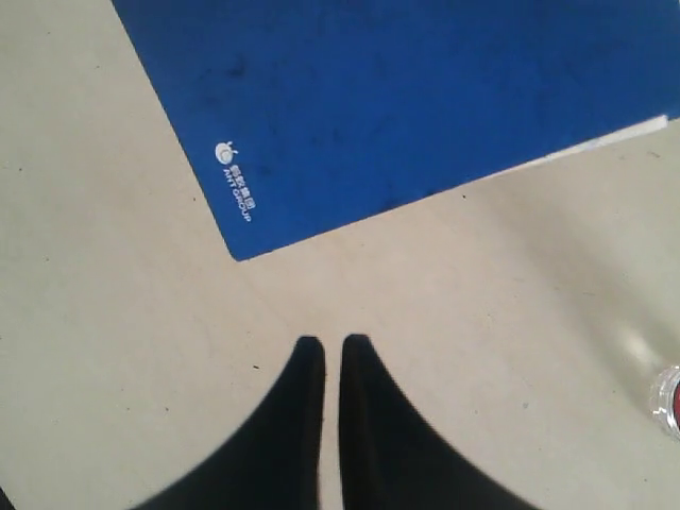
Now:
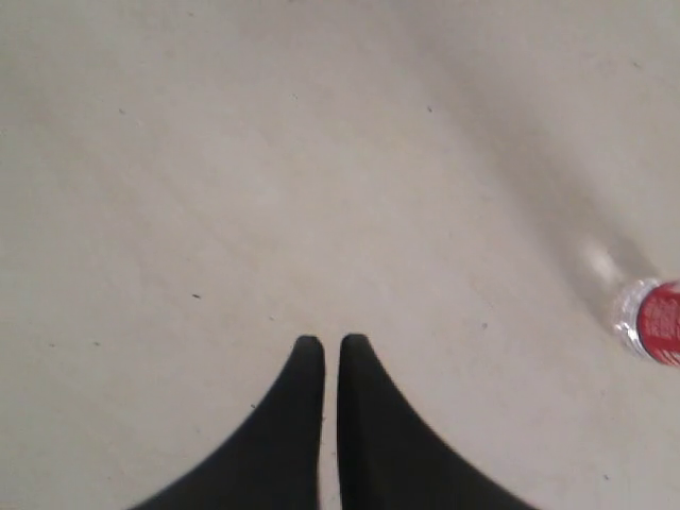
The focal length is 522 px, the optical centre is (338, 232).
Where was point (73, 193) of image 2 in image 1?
[156, 272]
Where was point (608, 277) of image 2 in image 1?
[644, 362]
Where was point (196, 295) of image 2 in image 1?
[256, 366]
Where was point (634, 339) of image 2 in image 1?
[672, 424]
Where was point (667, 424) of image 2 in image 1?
out of view
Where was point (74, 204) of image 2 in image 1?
[156, 281]
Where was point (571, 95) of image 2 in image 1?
[600, 190]
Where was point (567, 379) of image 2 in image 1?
[608, 463]
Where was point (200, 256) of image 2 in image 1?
[260, 330]
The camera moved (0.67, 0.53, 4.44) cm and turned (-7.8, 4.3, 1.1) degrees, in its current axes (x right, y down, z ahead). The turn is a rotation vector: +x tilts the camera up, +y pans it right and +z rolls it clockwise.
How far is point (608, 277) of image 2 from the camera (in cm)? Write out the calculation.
In image 1: (644, 362)
Lens distortion: small
With the camera's turn undone = (644, 362) rotated by (7.8, -4.3, -1.1) degrees = (589, 280)
Parallax in x = 589 - 608 = -19 px
Pixels from centre = 589 - 338 = 251 px
Depth = (focal length · move right - pixels from centre · move ahead) / parallax = (522 · 0.67 - 251 · 4.44) / (-19) = (349.74 - 1114.44) / (-19) = -764.7 / (-19) = 40.2 cm
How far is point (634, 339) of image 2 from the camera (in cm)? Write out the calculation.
In image 1: (672, 424)
Lens distortion: small
With the camera's turn undone = (672, 424) rotated by (7.8, -4.3, -1.1) degrees = (611, 335)
Parallax in x = 611 - 634 = -23 px
Pixels from centre = 611 - 338 = 273 px
Depth = (focal length · move right - pixels from centre · move ahead) / parallax = (522 · 0.67 - 273 · 4.44) / (-23) = (349.74 - 1212.12) / (-23) = -862.38 / (-23) = 37.5 cm
